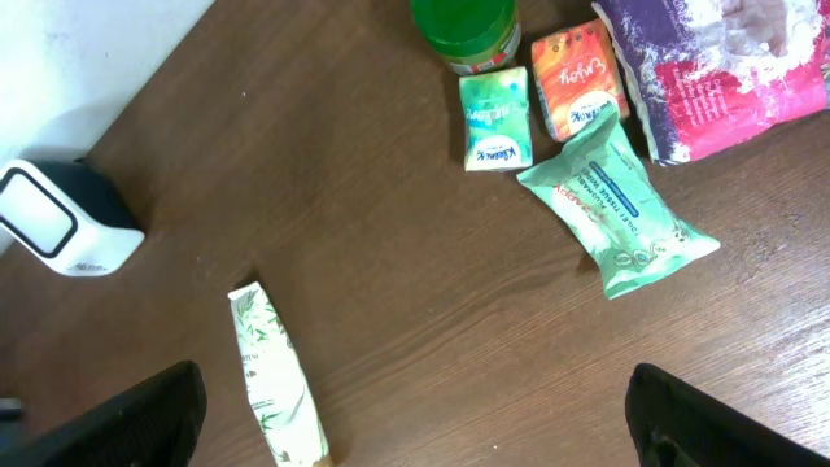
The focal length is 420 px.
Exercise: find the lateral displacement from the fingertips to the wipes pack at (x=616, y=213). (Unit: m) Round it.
0.14 m right to line up with the wipes pack at (x=616, y=213).
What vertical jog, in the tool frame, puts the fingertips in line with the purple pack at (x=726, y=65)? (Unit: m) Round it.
In the end effector's frame, the vertical correction needed to align with the purple pack at (x=726, y=65) is 0.06 m up.
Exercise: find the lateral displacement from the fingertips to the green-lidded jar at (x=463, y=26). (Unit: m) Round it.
0.03 m right to line up with the green-lidded jar at (x=463, y=26).
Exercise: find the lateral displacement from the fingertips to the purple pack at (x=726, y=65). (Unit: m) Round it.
0.18 m right to line up with the purple pack at (x=726, y=65).
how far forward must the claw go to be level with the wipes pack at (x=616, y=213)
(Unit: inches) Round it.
Estimated 8 in.
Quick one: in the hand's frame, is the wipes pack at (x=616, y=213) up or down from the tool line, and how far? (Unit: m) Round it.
The TCP, moving up or down in the gripper's frame to center on the wipes pack at (x=616, y=213), needs to go 0.04 m down.
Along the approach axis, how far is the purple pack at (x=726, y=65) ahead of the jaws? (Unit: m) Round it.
Something like 0.19 m.
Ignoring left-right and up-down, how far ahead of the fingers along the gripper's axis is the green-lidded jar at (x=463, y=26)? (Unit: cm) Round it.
About 23 cm, forward only.
